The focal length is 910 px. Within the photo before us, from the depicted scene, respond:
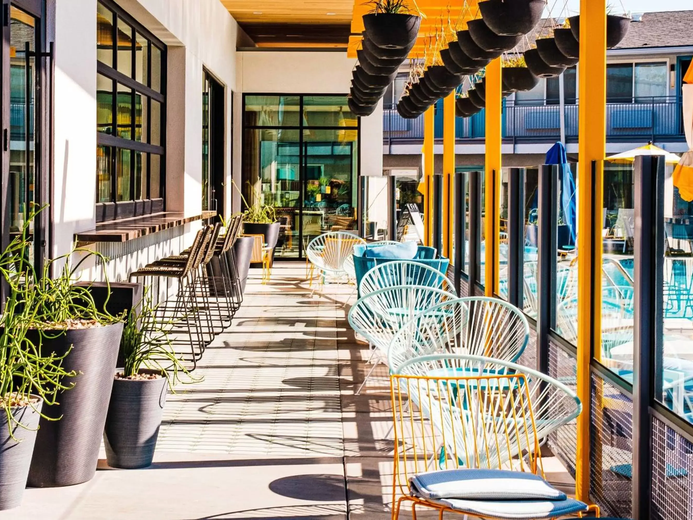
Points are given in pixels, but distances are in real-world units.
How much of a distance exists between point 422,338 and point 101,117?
4.00 m

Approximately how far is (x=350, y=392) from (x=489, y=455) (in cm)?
279

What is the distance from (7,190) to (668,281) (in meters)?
3.18

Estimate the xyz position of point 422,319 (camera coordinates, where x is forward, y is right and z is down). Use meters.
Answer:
(4.82, 0.40, 0.31)

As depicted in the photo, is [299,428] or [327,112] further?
[327,112]

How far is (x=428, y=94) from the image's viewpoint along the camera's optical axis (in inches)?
304

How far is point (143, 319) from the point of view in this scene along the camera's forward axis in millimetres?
4912

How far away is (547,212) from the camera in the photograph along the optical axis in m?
4.60

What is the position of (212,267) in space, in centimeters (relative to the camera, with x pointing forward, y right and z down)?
(1016, -149, 8)

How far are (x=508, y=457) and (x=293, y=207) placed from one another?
12.8 metres

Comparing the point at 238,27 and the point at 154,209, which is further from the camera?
the point at 238,27

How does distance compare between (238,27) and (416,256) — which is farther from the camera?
(238,27)

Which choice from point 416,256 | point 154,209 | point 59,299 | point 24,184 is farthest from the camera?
point 154,209

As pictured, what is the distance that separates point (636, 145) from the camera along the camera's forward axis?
2346 cm

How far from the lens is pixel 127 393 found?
4077 millimetres

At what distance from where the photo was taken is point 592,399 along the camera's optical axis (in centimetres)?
376

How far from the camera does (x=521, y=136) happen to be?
974 inches

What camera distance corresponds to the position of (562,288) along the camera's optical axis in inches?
174

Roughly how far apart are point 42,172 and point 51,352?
72.6 inches

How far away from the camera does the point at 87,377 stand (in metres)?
3.70

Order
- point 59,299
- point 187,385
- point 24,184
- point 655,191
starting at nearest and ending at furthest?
point 655,191 → point 59,299 → point 24,184 → point 187,385

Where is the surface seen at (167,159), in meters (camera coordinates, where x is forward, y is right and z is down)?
(10.42, -2.05, -1.15)

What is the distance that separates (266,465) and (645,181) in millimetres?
2201
